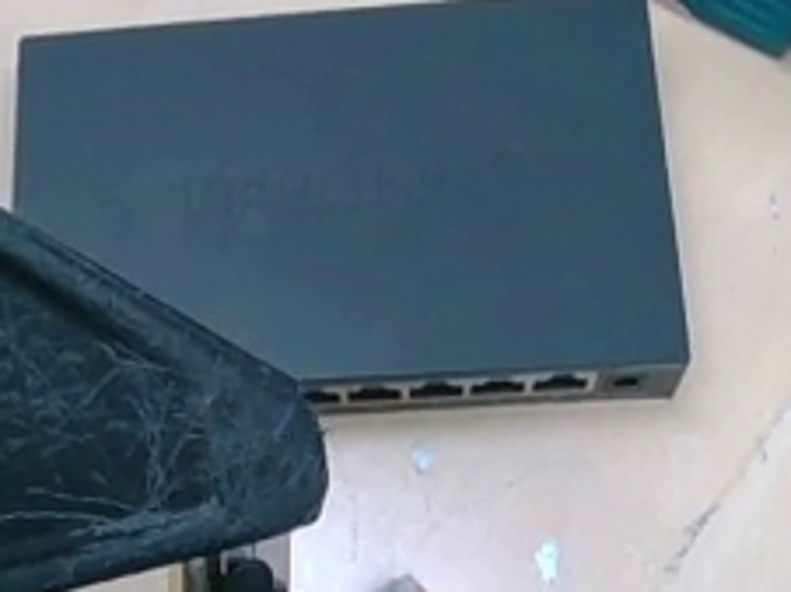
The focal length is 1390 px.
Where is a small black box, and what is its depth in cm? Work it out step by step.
Position in the image: (407, 201)
Opposite edges: (331, 16), (362, 407)
Size in pixels = sqrt((362 - 331)**2 + (407 - 16)**2) = 392 px
Actual size ~ 9.9 cm
Distance = focal length * actual size / size in pixels = 1390 * 9.9 / 392 = 35.1 cm
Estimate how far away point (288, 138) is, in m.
0.334
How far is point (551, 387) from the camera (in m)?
0.321
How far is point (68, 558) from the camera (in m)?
0.128
